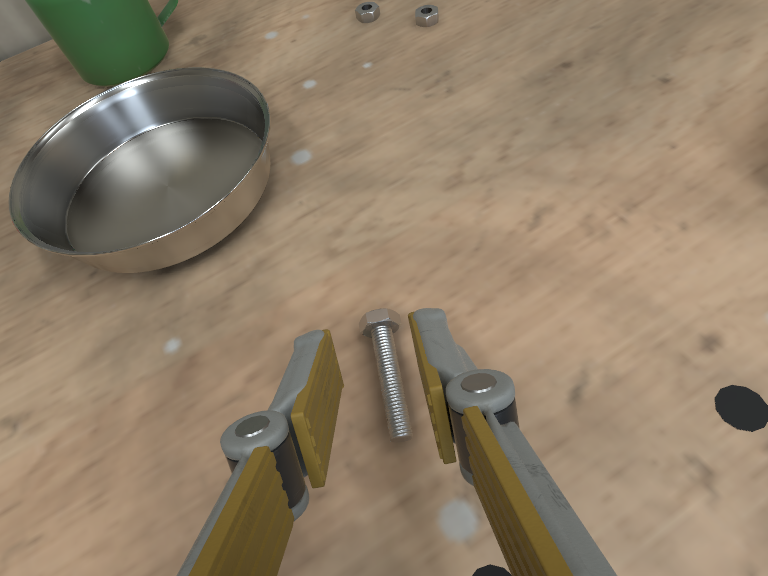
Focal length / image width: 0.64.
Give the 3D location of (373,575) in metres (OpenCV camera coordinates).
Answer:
(-0.004, 0.105, 0.182)

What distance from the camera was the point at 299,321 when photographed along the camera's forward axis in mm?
249

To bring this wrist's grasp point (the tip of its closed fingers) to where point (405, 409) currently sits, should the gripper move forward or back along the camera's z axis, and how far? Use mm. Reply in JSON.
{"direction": "forward", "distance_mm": 37}

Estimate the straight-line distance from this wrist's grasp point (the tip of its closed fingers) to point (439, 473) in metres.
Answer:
0.06

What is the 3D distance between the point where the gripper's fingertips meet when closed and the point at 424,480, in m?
0.06

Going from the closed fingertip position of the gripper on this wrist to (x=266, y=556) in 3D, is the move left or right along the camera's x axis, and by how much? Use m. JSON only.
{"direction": "left", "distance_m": 0.022}

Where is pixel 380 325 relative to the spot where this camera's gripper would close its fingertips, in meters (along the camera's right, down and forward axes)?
(0.001, -0.012, 0.055)

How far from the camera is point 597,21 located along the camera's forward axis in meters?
0.35

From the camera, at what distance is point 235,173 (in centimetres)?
30.0

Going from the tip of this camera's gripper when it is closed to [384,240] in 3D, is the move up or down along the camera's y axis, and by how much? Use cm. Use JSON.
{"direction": "up", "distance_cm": 5.4}

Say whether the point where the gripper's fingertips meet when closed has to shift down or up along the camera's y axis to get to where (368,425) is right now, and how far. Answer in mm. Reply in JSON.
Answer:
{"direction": "down", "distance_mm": 30}

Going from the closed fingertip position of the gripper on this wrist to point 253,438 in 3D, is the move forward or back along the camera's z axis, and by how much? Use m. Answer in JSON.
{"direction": "back", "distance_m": 0.049}

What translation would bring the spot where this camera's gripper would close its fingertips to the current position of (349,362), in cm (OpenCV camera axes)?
(-1.3, 0.6, 6.2)

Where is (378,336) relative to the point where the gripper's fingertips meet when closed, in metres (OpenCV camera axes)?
(0.001, -0.007, 0.053)

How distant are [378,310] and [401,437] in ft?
0.18

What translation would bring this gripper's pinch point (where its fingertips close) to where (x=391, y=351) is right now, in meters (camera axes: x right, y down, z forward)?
(0.006, -0.001, 0.049)

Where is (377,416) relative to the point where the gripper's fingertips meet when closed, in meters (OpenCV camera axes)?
(0.000, 0.027, 0.045)

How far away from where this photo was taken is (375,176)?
0.977 feet
